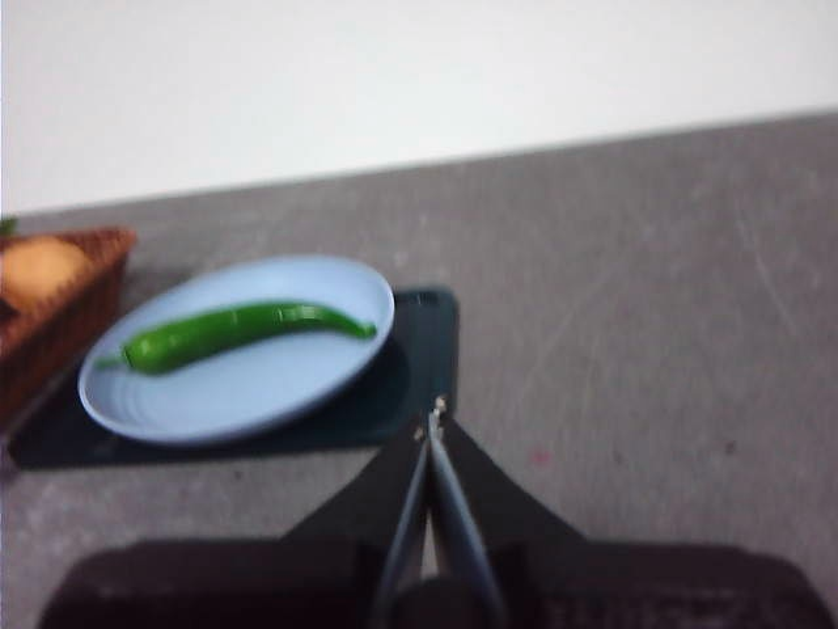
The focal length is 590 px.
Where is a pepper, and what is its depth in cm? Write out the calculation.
Pixel: (237, 332)
Edge pixels: (120, 353), (346, 314)
Size in the image = √((346 − 120)² + (353 − 314)²) = 229 px
Real size ≈ 14.6 cm
Depth = focal length × real size ÷ size in the image = 590 × 14.6 ÷ 229 = 37.6 cm
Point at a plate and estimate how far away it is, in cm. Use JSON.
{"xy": [263, 385], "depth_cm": 37.4}
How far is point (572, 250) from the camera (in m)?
0.48
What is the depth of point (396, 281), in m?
0.48
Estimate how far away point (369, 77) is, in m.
0.70
